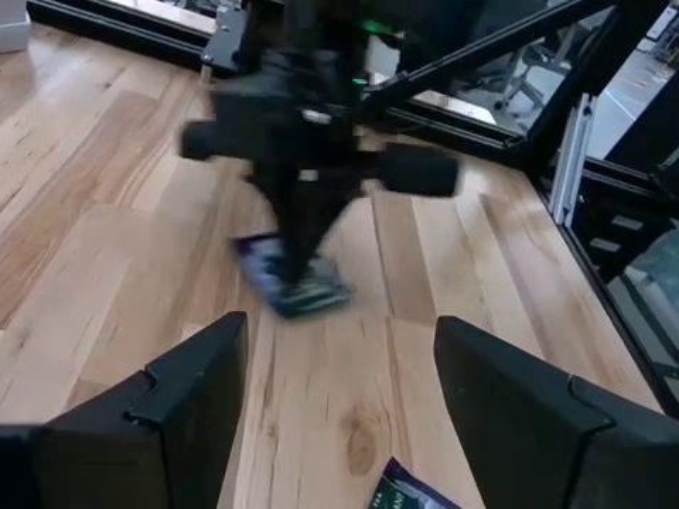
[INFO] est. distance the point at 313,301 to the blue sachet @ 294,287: 1.6cm.
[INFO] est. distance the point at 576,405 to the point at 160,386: 6.0cm.
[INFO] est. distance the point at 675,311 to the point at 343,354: 255.7cm.
